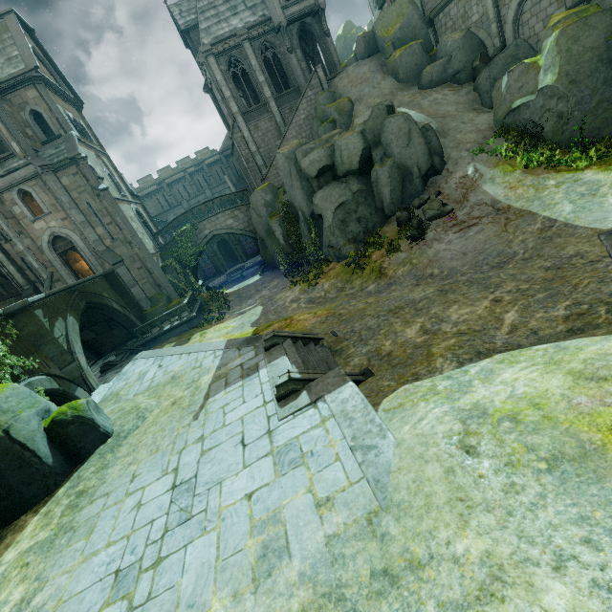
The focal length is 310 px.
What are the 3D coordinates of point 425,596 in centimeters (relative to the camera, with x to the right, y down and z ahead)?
(113, 275, 290)

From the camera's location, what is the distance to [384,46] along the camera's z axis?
23.5m

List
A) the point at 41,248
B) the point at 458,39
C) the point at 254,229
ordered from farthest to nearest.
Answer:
1. the point at 254,229
2. the point at 41,248
3. the point at 458,39

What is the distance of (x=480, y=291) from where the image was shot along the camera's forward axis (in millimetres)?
9398

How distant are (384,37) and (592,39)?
51.2 ft

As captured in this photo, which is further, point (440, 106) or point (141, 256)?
point (141, 256)

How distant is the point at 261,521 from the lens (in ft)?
15.3

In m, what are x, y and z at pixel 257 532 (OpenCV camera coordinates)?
(-0.72, 3.36, 4.55)

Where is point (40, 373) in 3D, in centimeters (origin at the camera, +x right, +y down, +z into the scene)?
(-1005, 255, 1159)

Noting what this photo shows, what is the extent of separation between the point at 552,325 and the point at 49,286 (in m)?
27.4

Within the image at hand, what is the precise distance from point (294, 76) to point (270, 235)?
15.4 metres

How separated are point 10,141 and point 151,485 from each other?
967 inches

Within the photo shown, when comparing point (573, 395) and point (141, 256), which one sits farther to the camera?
point (141, 256)

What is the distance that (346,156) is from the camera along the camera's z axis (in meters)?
17.7

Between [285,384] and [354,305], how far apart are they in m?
6.59

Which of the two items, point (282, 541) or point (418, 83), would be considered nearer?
point (282, 541)

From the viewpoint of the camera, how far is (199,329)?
20156 millimetres

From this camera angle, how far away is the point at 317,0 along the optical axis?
84.8 feet

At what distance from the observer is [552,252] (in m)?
9.77

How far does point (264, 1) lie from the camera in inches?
1032

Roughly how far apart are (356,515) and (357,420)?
1.66 m

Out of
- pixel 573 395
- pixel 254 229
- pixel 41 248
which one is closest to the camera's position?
pixel 573 395

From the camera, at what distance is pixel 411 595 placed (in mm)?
3000
